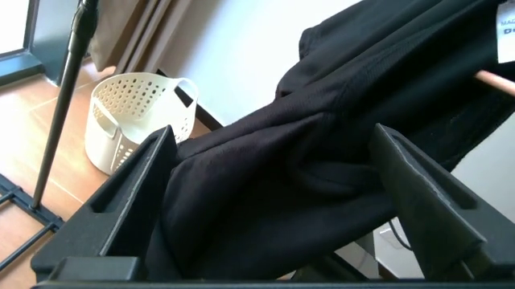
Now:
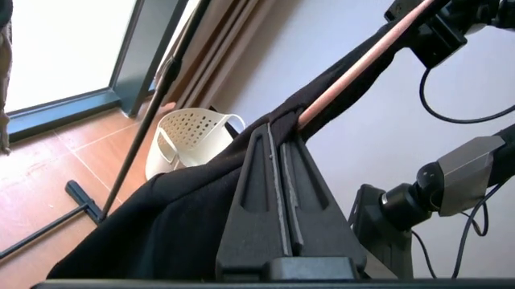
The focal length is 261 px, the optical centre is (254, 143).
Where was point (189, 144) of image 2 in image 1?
[136, 114]
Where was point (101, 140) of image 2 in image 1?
[24, 114]
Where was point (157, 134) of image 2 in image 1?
[92, 105]
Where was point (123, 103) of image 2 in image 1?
[47, 69]
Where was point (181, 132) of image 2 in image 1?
[125, 101]
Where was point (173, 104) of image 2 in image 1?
[113, 68]
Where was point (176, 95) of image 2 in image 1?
[115, 58]
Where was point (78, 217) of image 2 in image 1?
[3, 207]
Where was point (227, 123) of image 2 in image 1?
[178, 88]
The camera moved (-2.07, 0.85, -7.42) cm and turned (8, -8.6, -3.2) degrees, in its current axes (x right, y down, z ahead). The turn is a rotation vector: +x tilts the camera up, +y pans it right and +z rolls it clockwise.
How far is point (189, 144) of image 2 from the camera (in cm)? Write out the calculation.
In image 1: (136, 114)
Lens distortion: small
Corrected for the turn = (136, 114) rotated by (-8, 8.6, 3.2) degrees = (182, 146)
Disparity in x = 182 - 189 = -7 px, too small to triangulate
Estimated depth ≈ 138.1 cm
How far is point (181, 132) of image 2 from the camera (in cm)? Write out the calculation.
In image 1: (125, 101)
Lens distortion: small
Corrected for the turn = (125, 101) rotated by (-8, 8.6, 3.2) degrees = (173, 134)
Disparity in x = 173 - 181 = -8 px, too small to triangulate
Estimated depth ≈ 131.5 cm
